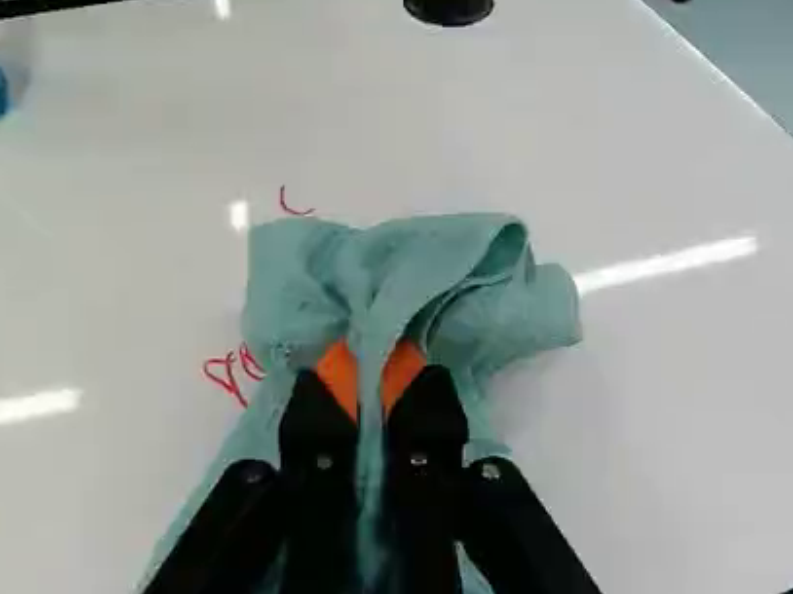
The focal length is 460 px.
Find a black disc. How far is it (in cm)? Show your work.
Location: (447, 2)
Endpoints: (404, 2), (493, 2)
Size in the image = 493 - 404 = 89 px
Actual size ≈ 9.0 cm
Depth = focal length × actual size / size in the image = 460 × 9.0 / 89 = 46.5 cm
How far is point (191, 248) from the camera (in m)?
0.306
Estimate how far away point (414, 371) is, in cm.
15.2
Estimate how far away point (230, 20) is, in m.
0.454
